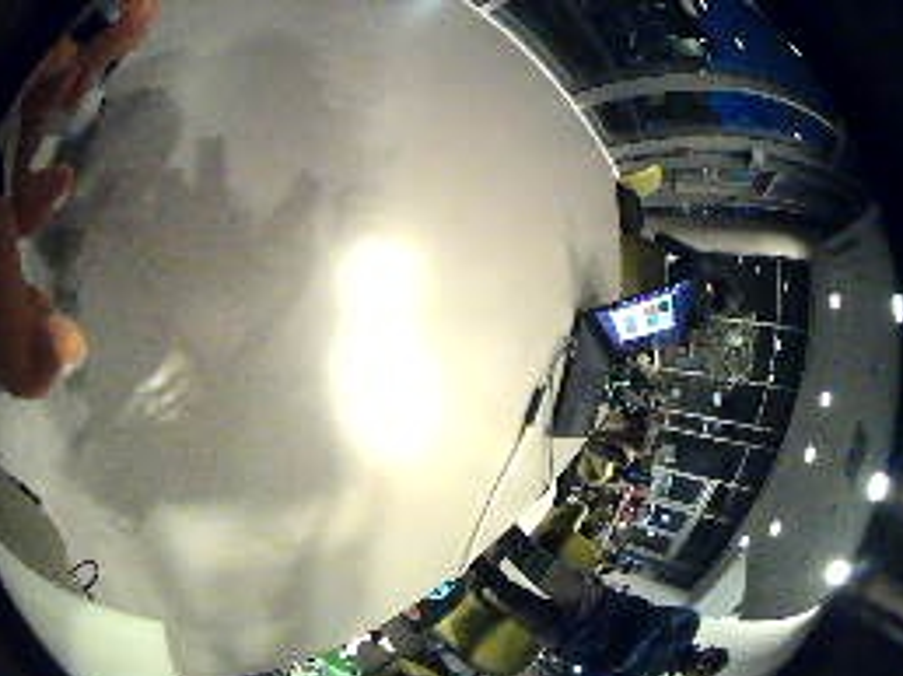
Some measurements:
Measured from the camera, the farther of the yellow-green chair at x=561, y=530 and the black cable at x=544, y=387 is the yellow-green chair.
